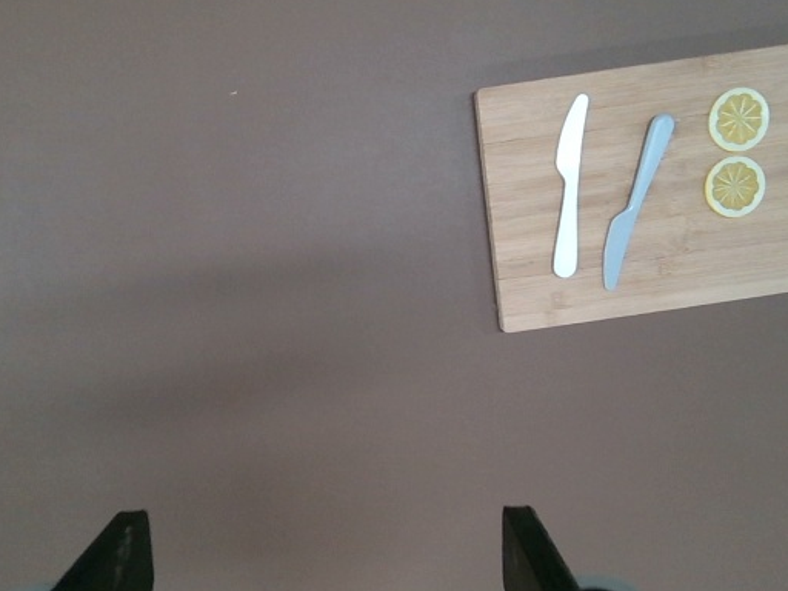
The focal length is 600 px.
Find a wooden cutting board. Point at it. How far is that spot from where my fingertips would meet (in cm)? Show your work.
Where the fingertips would meet: pixel (327, 517), depth ~ 16.4 cm
Wooden cutting board: pixel (693, 256), depth ~ 58.6 cm
Forward = object depth - fingertip depth = 58.6 - 16.4 = 42.2 cm
Right of the fingertips ~ 33.4 cm
Down from the fingertips ~ -10.4 cm
Straight-line distance = sqrt(forward**2 + right**2 + down**2) = sqrt(42.2**2 + 33.4**2 + (-10.4)**2) = 54.8 cm
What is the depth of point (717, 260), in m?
0.588
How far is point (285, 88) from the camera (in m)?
0.568
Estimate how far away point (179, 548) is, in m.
0.643
